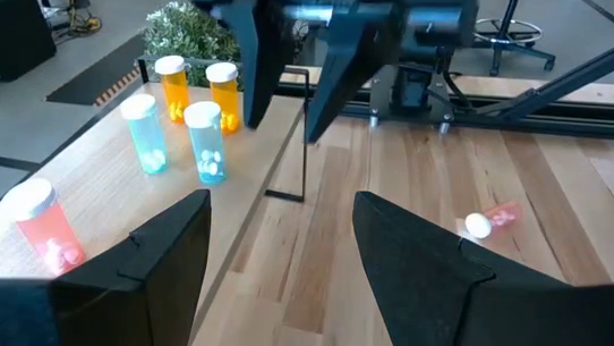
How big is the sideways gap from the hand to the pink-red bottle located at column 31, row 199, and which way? Left by 134 mm.
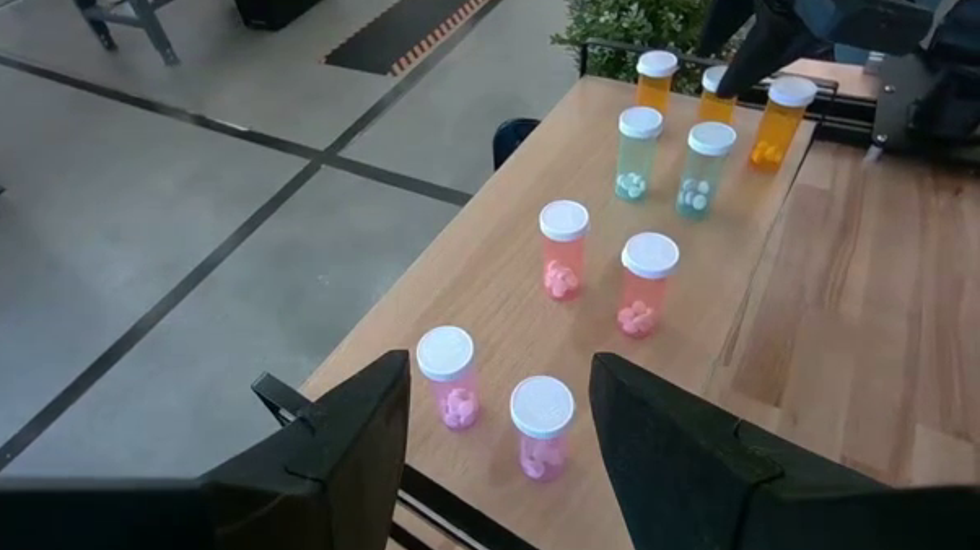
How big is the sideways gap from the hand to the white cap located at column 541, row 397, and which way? Right by 22 mm.
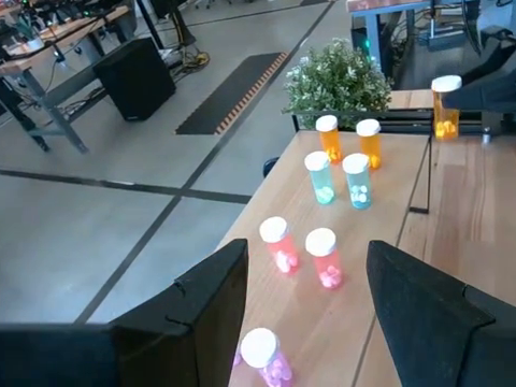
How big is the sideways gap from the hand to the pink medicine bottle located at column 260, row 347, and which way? Left by 26 mm.
